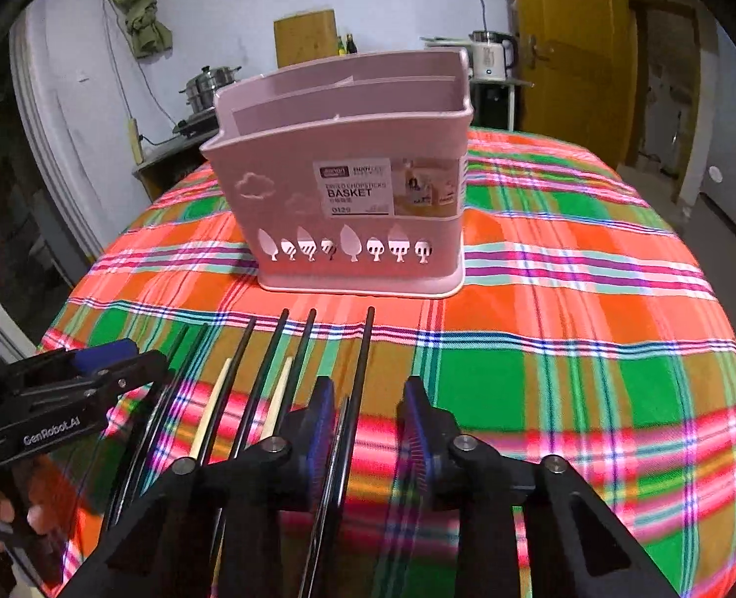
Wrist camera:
(1) Camera distance of the plaid tablecloth at <590, 374>? A rough figure will do.
Solution: Roughly 127 mm.
(2) How much distance separates the camera from the pink chopstick basket at <344, 186>? A rough figure will do.
Solution: 145 mm or so.
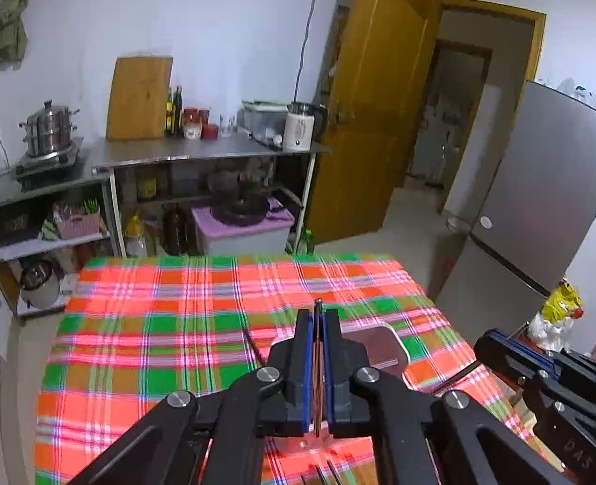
(3) Camera distance of the plaid cloth at <159, 337>? A rough figure will do.
Solution: Roughly 405 mm.
(4) How much distance separates the camera from the spot at <511, 208>? A rough figure will do.
Solution: 958 mm or so.
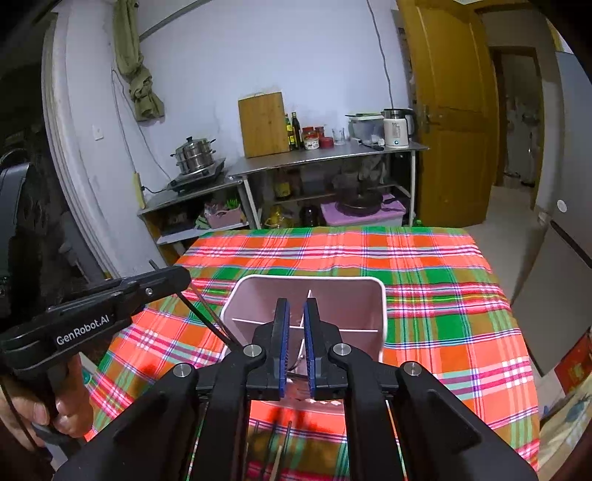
(5) Camera distance of the pink caddy at <383, 315>? A rough figure will do.
Solution: Roughly 174 mm.
(6) How much distance separates the camera from the spot at <164, 143>? A rough figure will do.
Solution: 1418 mm or so.
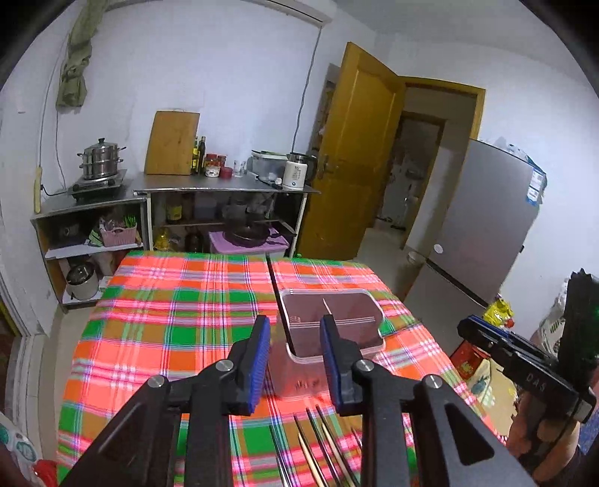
(7) Camera distance of the plaid tablecloth at <169, 300>? A rough figure will do.
Solution: Roughly 412 mm.
(8) How much distance separates the camera from the fridge at <483, 232>? A rough figure will do.
Solution: 892 mm or so.
